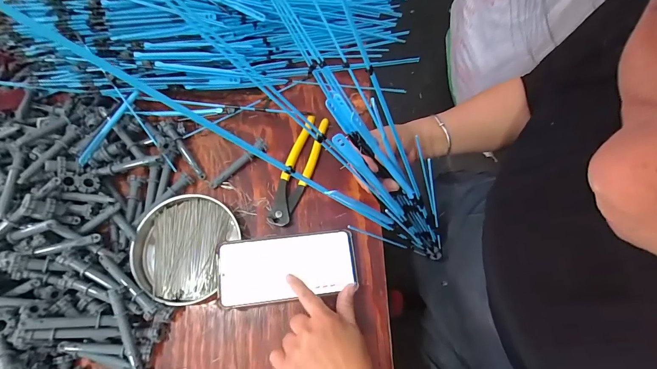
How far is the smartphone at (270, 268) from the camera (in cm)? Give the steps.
Opposite edges: (218, 276), (355, 260)
Physical span parallel to the image plane ~ 16.5 cm
Apparent span = sqrt((355 - 218)**2 + (276 - 260)**2) = 138 px
Focal length ~ 330 px
Distance from the camera = focal length * physical span / apparent span = 330 * 16.5 / 138 = 39.5 cm
